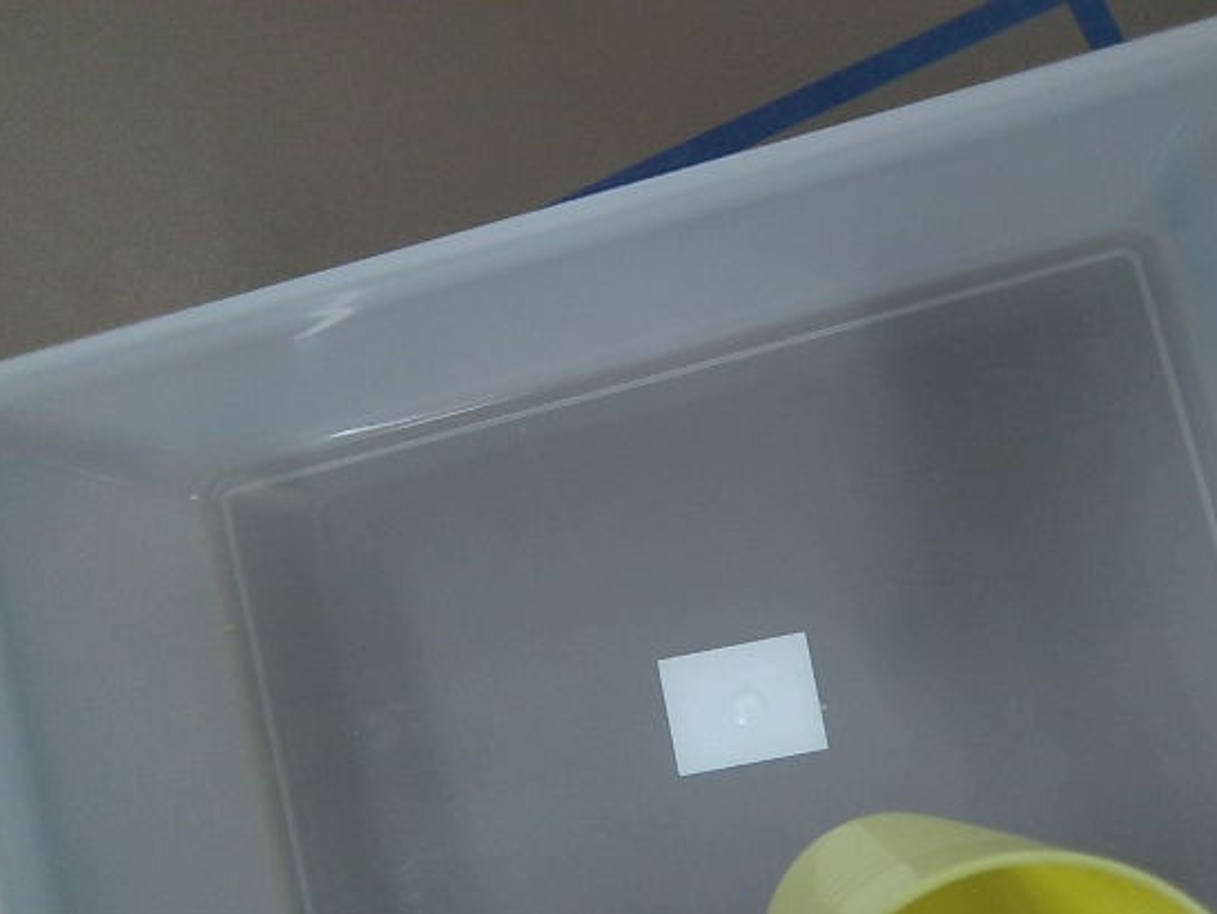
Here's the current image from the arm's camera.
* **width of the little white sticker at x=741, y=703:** 4.4 centimeters
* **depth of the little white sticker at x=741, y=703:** 30.8 centimeters
